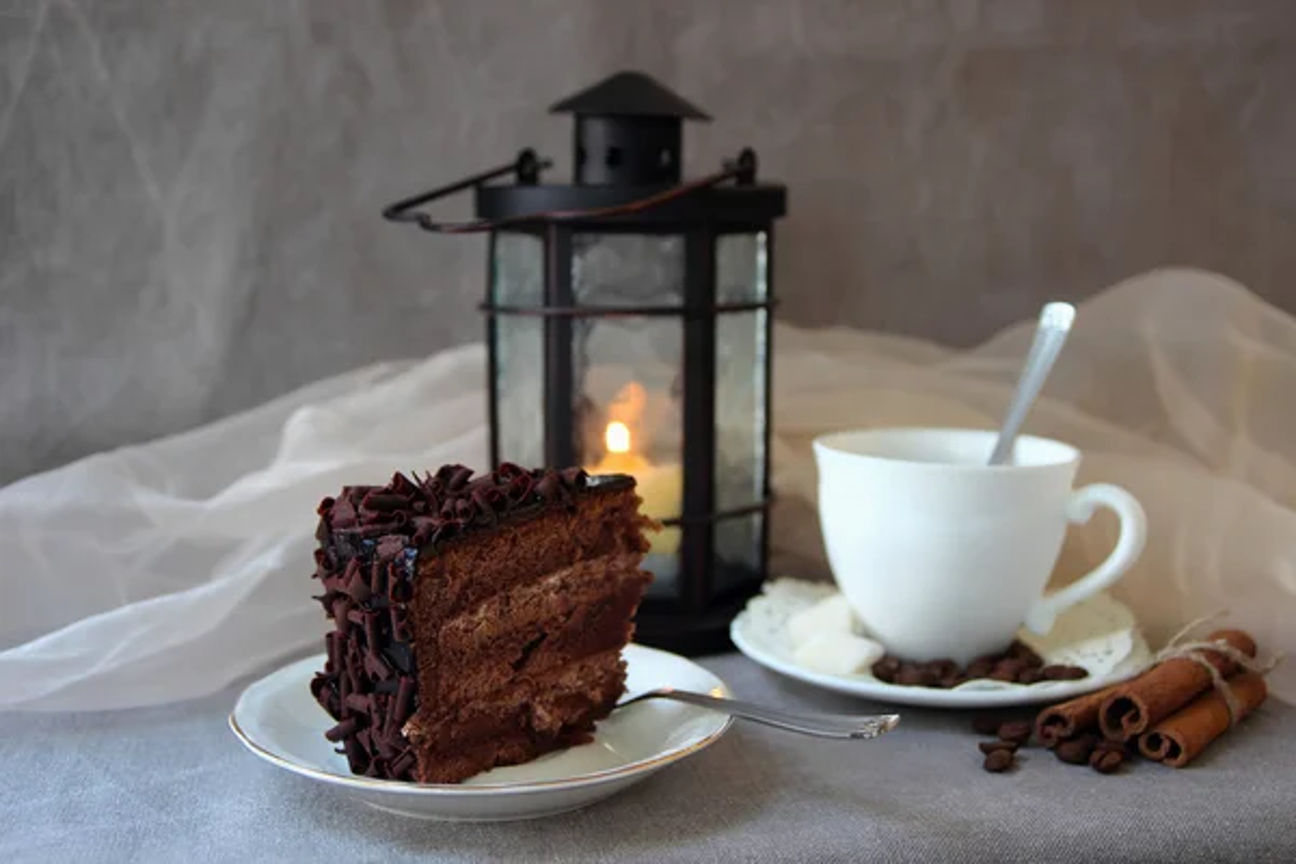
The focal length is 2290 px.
Q: Give your best guess for how wide the white coffee cup is.
[A] 2 cm
[B] 4 cm
[C] 1 cm
[D] 8 cm
A: [D]
Q: The black metal lantern near (640, 340) — how wide is it in reality?
[A] 11 cm
[B] 5 cm
[C] 23 cm
[D] 48 cm
A: [A]
Q: the slice of chocolate cake how wide
[A] 21 cm
[B] 10 cm
A: [B]
